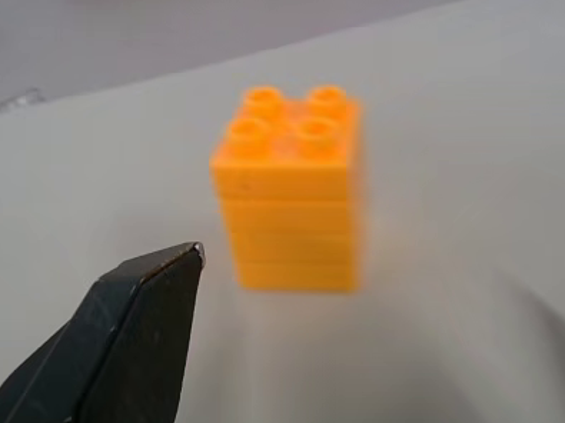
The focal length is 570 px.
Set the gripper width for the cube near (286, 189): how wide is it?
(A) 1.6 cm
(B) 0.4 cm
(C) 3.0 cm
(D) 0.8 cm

C

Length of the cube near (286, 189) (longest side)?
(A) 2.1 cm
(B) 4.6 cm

B

